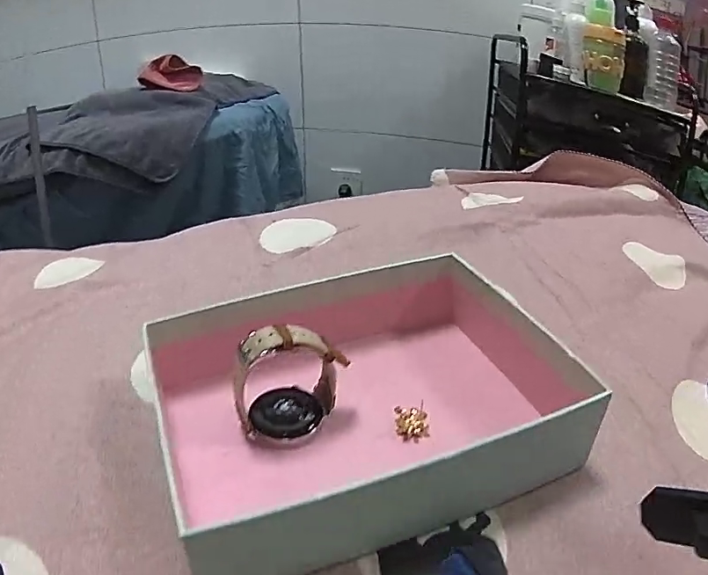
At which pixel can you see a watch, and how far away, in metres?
(288, 409), 0.277 metres

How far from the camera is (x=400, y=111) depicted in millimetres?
1394

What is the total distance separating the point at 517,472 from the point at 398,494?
2.48 inches

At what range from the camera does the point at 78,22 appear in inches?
52.42

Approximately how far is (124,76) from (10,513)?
1.497 m

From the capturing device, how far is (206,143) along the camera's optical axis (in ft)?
2.811

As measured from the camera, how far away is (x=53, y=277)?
0.406m

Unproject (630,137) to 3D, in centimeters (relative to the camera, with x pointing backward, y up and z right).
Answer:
(-86.8, 28.8, 51.0)

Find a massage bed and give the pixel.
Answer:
(44,182)

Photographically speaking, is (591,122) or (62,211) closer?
(62,211)

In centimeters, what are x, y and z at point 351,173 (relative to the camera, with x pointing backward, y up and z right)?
(-149.0, 31.6, 0.2)

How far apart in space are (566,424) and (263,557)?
14.1cm

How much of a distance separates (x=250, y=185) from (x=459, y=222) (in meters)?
0.570

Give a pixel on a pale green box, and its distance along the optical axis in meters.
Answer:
(386, 523), 0.201 meters

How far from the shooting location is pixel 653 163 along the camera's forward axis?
0.879 m

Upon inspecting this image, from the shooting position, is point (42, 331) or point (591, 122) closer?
point (42, 331)

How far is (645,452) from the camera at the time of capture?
25.7cm

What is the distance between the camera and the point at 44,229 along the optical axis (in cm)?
71.9

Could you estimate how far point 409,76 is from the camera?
134.7 cm

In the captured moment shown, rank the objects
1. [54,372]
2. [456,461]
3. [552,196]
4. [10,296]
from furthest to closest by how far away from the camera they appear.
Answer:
1. [552,196]
2. [10,296]
3. [54,372]
4. [456,461]
